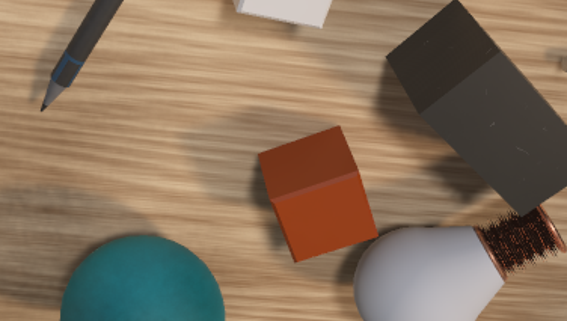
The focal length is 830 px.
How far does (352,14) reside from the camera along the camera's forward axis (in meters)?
0.308

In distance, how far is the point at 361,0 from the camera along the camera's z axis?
305mm

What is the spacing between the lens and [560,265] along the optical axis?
397 mm

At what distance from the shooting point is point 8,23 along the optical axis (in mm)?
285

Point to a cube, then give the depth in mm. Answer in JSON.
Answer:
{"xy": [317, 195], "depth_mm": 308}

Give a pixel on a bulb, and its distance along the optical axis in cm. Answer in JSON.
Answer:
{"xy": [444, 276], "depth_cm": 33.1}

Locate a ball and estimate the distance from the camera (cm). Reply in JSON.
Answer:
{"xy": [142, 318], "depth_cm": 29.6}
